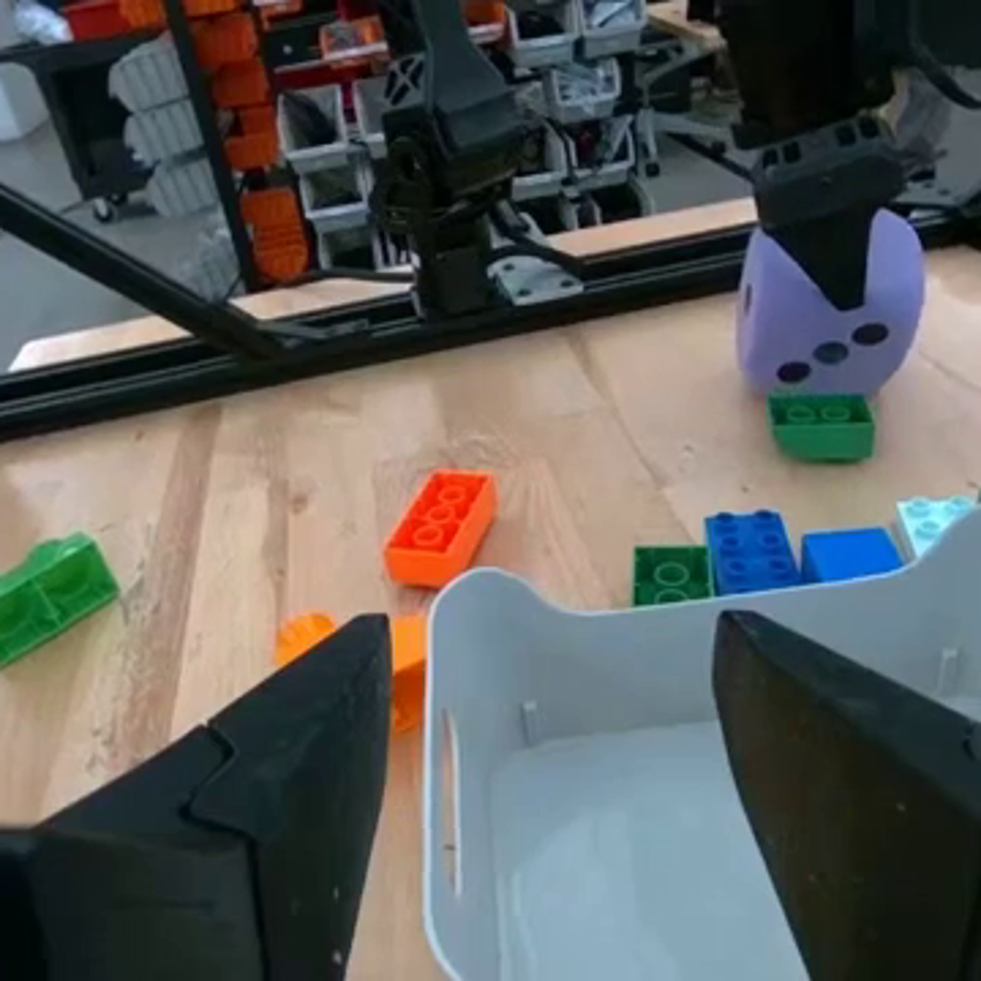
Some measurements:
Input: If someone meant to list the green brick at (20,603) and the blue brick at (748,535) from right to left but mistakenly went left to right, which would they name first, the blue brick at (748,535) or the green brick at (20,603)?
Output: The green brick.
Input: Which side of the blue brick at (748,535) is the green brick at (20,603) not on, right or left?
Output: Right.
